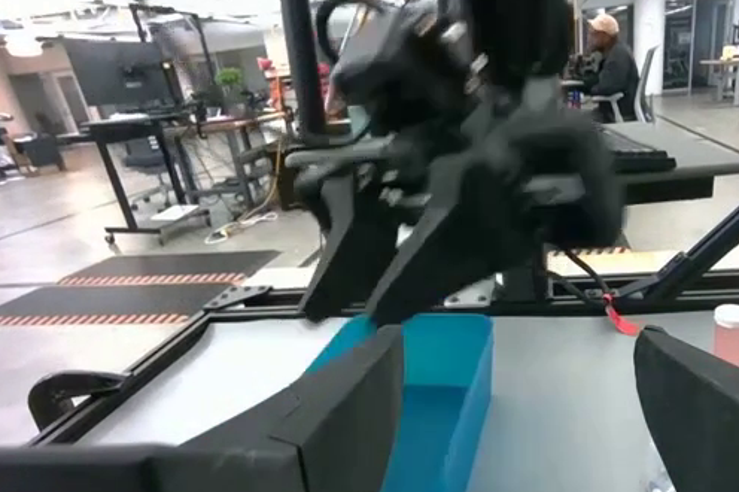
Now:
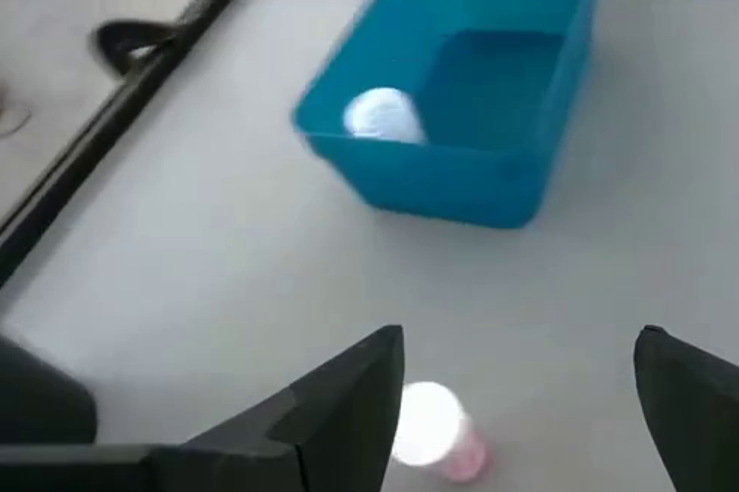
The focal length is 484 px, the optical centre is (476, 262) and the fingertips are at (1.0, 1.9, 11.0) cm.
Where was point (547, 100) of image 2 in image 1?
[452, 447]
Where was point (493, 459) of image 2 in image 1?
out of view
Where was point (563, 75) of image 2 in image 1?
[463, 423]
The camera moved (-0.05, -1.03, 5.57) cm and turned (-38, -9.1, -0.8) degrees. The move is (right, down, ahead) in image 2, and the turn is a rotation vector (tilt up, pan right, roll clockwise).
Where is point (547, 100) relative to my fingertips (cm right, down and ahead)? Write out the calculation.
Match in image 1: (452, 447)
Lens distortion: small
With the camera's turn undone = (452, 447) rotated by (38, 9.1, 0.8) degrees = (531, 113)
Disparity in x = 531 - 547 = -16 px
Pixels from centre = 531 - 476 = 55 px
Depth = (focal length * move right - pixels from centre * move ahead) / disparity = (484 * (-0.05) - 55 * 5.57) / (-16) = (-24.2 - 306.35) / (-16) = -330.55 / (-16) = 20.7 cm
Right of the camera = (x - centre x) * depth / focal length = (547 - 476) * 20.7 / 484 = 3.0 cm
Down from the camera = (y - centre y) * depth / focal length = (100 - 262) * 20.7 / 484 = -6.9 cm
From the fingertips = (right, down, depth) - fingertips = (3.0, -6.9, 20.7) - (1.0, 1.9, 11.0) = (2.0, -8.8, 9.7) cm
Between the fingers? no
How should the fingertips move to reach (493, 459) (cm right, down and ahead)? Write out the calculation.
Match in image 1: out of view, so can't triangulate
Depth by eye: about 19.4 cm
Right of the camera = (x - centre x) * depth / focal length = (493 - 476) * 19.4 / 484 = 0.7 cm
Down from the camera = (y - centre y) * depth / focal length = (459 - 262) * 19.4 / 484 = 7.9 cm
From the fingertips = (right, down, depth) - fingertips = (0.7, 7.9, 19.4) - (1.0, 1.9, 11.0) = (-0.3, 6.0, 8.4) cm
Between the fingers? no
